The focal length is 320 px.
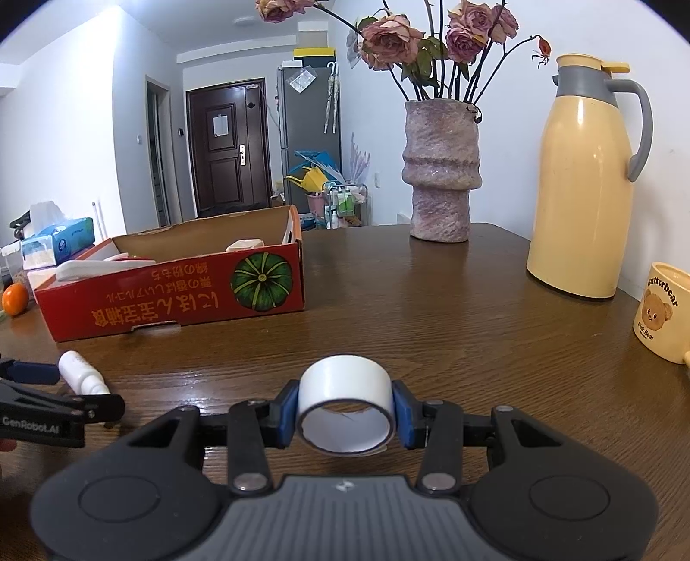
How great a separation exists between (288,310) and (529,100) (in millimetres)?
688

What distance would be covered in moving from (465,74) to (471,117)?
76 millimetres

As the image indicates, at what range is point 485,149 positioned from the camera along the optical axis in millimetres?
733

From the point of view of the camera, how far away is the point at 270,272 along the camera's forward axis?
0.291 meters

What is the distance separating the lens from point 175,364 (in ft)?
0.799

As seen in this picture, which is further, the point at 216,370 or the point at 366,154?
the point at 366,154

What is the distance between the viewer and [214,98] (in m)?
3.541

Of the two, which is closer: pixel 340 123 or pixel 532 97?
pixel 532 97

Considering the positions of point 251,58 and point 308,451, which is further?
point 251,58

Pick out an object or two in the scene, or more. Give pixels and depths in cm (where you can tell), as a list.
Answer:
- white tape roll [345,398]: 10.9 cm
- yellow bear mug [660,315]
- pink vase [440,172]: 45.2 cm
- orange [15,297]
- yellow thermos jug [582,185]: 27.4 cm

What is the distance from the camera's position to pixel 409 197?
4.449 ft

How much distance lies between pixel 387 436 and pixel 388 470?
5.0 cm

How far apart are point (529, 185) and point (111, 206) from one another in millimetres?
2921

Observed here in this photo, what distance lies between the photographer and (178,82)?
3.157 m

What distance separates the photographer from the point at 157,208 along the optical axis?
2.978 metres

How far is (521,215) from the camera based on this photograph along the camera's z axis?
0.655 meters

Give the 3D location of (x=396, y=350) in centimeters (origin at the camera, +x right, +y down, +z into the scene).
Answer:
(4.0, 3.1, 25.5)

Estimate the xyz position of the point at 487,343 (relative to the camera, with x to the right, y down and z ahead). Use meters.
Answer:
(0.120, 0.027, 0.257)
